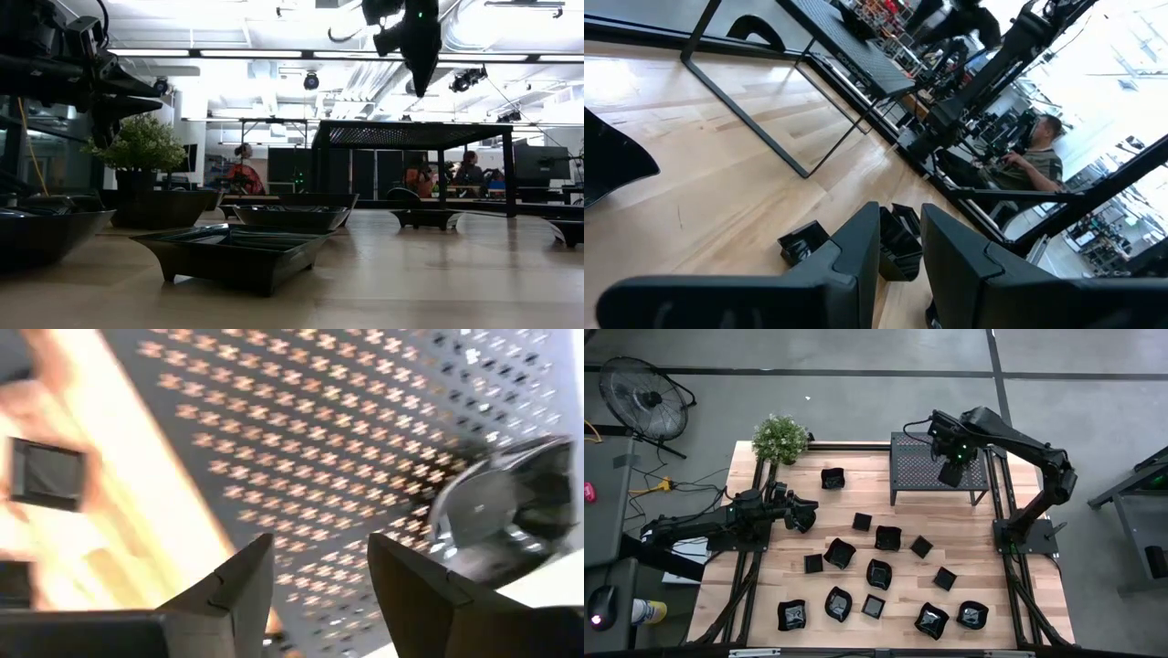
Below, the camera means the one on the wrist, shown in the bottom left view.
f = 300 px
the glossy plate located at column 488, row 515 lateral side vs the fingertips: right
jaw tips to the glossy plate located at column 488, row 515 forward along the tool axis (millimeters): 237
